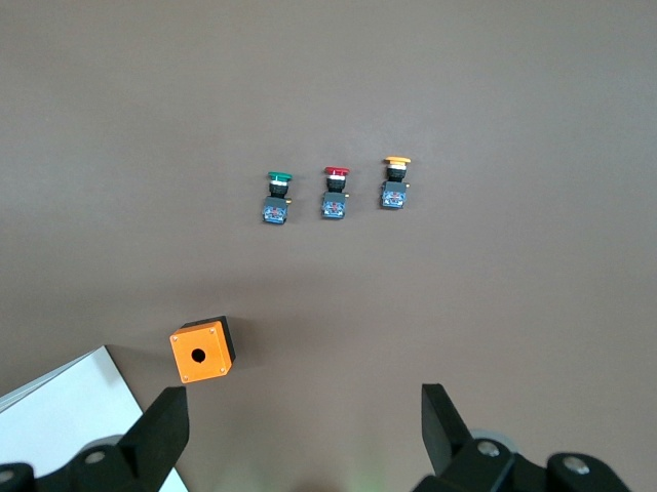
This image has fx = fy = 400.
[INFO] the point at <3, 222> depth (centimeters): 63.4
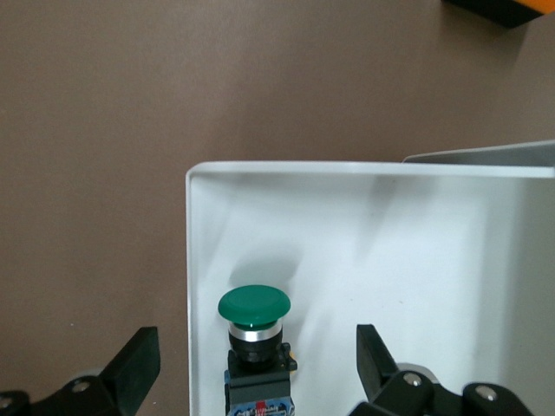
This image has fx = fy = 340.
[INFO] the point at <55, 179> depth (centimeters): 24.6
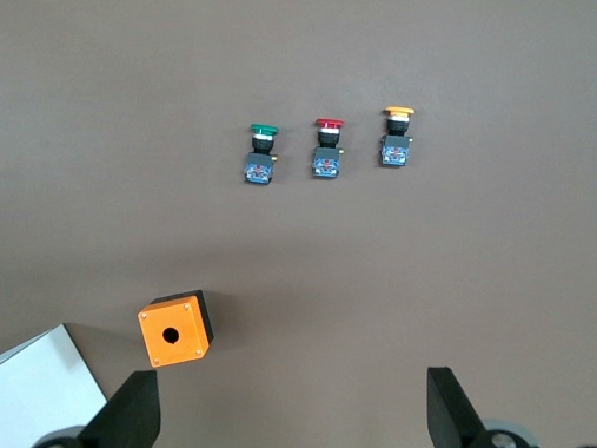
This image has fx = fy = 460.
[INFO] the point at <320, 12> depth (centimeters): 60.1
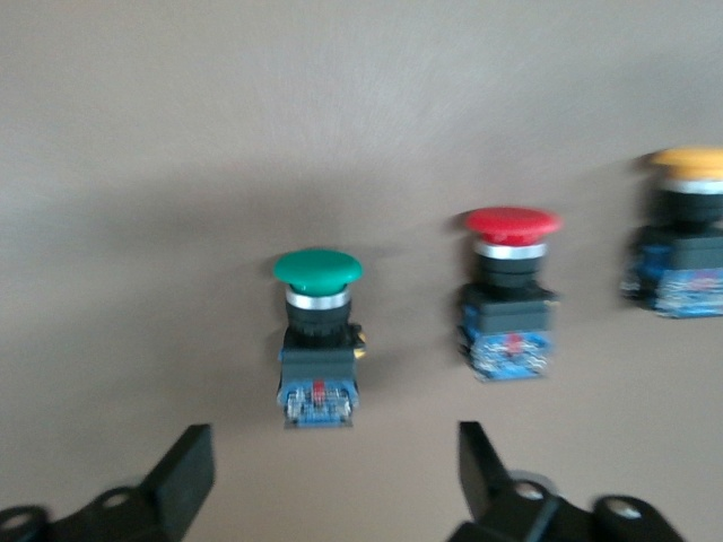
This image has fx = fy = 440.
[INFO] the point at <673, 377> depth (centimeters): 24.6
